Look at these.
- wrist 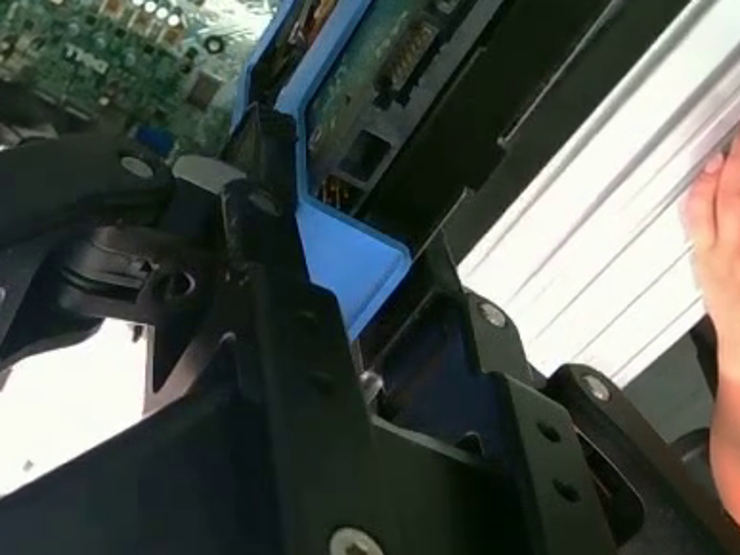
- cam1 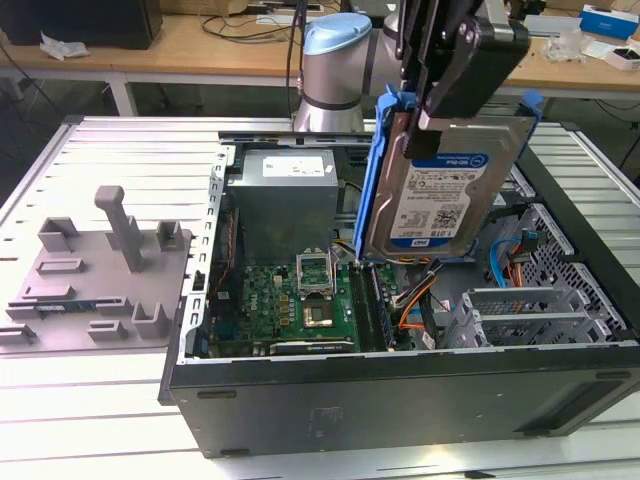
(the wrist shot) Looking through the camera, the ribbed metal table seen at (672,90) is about 49.0 cm away.
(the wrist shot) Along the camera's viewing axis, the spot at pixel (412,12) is 12.2 cm out.
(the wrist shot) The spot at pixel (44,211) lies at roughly 8.7 cm from the camera.
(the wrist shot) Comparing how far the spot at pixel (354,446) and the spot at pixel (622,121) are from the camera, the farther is the spot at pixel (622,121).
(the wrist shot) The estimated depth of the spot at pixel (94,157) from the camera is 10.1 cm.
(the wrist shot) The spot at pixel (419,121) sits 12.5 cm from the camera.
